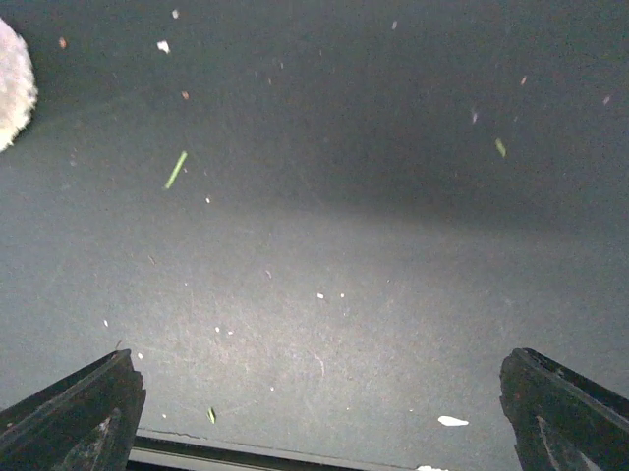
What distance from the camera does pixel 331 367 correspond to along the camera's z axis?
0.209 m

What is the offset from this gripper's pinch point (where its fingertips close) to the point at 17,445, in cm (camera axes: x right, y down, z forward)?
(-4.7, -0.2, -3.8)

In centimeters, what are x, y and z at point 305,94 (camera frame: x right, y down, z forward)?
(-0.3, -7.3, 19.8)

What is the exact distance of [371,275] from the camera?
201mm

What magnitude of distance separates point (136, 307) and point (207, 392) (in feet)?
0.212

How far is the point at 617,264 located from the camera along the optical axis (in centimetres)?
18.2

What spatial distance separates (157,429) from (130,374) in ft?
0.558

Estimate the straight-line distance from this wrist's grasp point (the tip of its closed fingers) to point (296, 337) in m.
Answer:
0.117

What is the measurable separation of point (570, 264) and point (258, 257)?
157 millimetres

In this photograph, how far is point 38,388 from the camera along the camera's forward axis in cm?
23.9

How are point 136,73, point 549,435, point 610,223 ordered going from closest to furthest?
point 549,435 → point 610,223 → point 136,73

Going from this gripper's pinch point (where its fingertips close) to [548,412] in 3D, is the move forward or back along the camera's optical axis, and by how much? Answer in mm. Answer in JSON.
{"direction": "back", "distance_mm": 19}

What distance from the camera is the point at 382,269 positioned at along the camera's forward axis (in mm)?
200

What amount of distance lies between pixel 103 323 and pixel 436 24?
0.245 metres

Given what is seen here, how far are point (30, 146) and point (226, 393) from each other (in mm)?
186

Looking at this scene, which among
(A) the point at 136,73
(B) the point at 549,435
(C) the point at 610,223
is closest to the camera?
(B) the point at 549,435

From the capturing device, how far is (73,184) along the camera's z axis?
223 millimetres

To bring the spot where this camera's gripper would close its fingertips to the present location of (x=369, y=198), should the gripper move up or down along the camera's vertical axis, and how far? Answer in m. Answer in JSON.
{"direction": "up", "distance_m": 0.053}

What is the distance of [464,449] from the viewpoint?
7.94 inches

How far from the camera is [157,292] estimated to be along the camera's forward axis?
221mm

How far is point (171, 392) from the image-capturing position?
22.5cm

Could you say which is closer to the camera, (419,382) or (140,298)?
(419,382)

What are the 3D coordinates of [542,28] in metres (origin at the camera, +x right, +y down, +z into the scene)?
(0.109, -0.098, 0.179)

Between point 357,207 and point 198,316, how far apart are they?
0.108 m

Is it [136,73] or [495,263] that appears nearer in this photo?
[495,263]

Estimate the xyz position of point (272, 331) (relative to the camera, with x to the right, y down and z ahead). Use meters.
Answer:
(-0.021, 0.052, 0.212)

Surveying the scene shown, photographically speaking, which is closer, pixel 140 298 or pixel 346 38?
pixel 346 38
